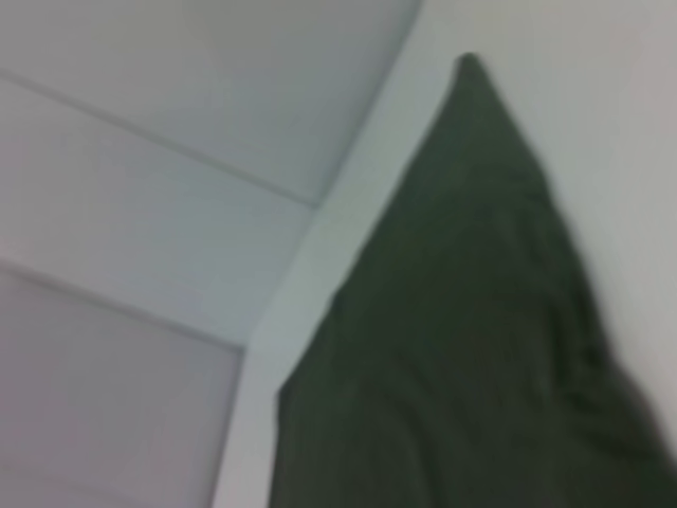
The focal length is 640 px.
Q: How far is the surface at x=134, y=185 from me, looking through this camera?
A: 108 cm
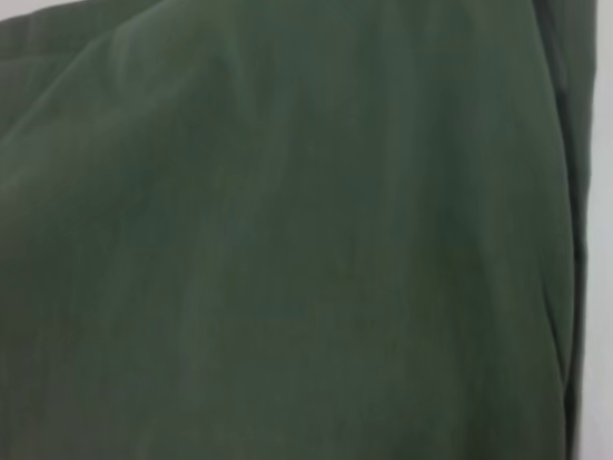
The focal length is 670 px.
Q: How far is the surface at x=353, y=310 from me, looking through this camera?
A: 22 cm
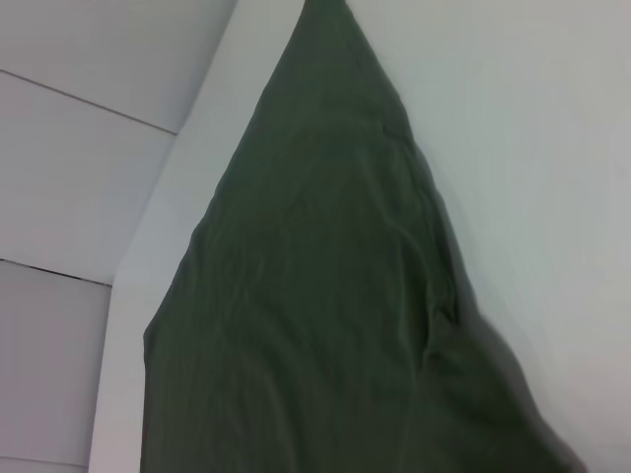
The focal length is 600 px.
Q: How far is the surface at x=388, y=383 from me, looking through this camera?
A: 29 cm
